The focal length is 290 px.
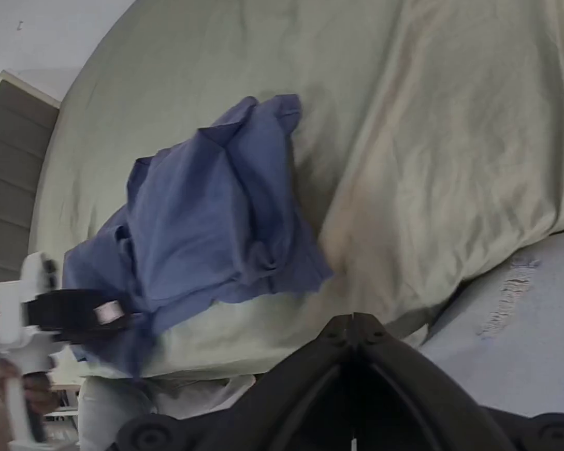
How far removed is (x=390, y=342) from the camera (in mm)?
83

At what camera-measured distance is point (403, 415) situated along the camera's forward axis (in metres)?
0.06

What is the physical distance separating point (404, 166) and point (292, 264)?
0.09m

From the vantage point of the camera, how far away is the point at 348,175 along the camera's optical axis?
0.18 metres

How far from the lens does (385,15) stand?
0.652 ft

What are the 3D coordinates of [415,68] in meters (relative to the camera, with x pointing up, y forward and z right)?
(0.112, 0.173, 0.091)

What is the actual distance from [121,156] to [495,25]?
473 millimetres

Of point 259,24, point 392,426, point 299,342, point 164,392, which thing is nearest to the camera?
point 392,426

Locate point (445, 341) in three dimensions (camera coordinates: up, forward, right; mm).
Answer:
(-70, 144, 90)

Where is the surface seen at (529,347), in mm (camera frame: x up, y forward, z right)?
(-68, 106, 121)

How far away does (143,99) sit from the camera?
15.94 inches

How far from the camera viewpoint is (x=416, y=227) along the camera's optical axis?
0.520 feet

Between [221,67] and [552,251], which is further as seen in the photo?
[221,67]

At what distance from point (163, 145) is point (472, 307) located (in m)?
0.34

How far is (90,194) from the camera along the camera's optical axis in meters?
0.45

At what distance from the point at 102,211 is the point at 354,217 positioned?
38.2 cm

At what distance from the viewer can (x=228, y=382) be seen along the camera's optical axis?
62.5 centimetres

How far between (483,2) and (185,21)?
46.1 cm

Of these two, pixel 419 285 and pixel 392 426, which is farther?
pixel 419 285

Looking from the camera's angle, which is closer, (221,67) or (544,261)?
(544,261)

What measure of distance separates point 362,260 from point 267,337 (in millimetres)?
89

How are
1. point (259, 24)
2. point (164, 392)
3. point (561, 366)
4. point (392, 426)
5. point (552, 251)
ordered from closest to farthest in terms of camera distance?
point (392, 426) < point (561, 366) < point (552, 251) < point (259, 24) < point (164, 392)

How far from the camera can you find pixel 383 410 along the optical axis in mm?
72
